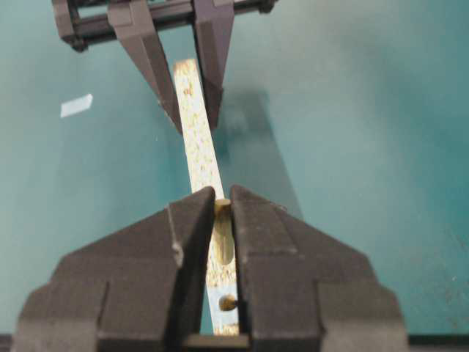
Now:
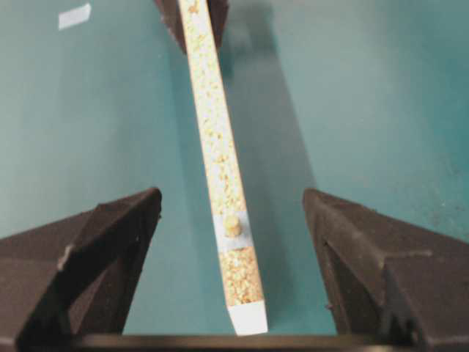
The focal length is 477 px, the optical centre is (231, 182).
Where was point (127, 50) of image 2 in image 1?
[126, 134]
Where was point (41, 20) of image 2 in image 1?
[44, 109]
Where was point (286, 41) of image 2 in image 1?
[282, 122]
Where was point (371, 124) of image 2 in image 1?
[370, 199]
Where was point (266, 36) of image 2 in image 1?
[261, 118]
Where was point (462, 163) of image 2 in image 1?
[468, 236]
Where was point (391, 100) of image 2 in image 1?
[389, 175]
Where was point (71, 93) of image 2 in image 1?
[67, 176]
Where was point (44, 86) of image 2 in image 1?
[41, 169]
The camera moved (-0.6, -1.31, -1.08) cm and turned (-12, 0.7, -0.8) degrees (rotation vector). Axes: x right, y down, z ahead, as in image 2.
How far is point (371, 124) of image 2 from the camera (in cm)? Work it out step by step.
Match in image 1: (370, 199)
Lens distortion: small
With the camera's turn undone = (370, 199) rotated by (12, -0.7, 0.8) degrees = (366, 100)
Disparity in y = 100 - 124 = -24 px
Pixels from centre = 100 - 182 = -82 px
Depth = (focal length · move down - pixels from centre · move ahead) / disparity = (477 · (-1.31) - (-82) · (-1.08)) / (-24) = (-624.87 - 88.56) / (-24) = -713.43 / (-24) = 29.7 cm
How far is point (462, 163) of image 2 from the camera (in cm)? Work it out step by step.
Match in image 1: (468, 236)
Lens distortion: small
With the camera's turn undone = (468, 236) rotated by (12, -0.7, 0.8) degrees = (460, 139)
Disparity in y = 139 - 163 = -24 px
Pixels from centre = 139 - 182 = -43 px
Depth = (focal length · move down - pixels from centre · move ahead) / disparity = (477 · (-1.31) - (-43) · (-1.08)) / (-24) = (-624.87 - 46.44) / (-24) = -671.31 / (-24) = 28.0 cm
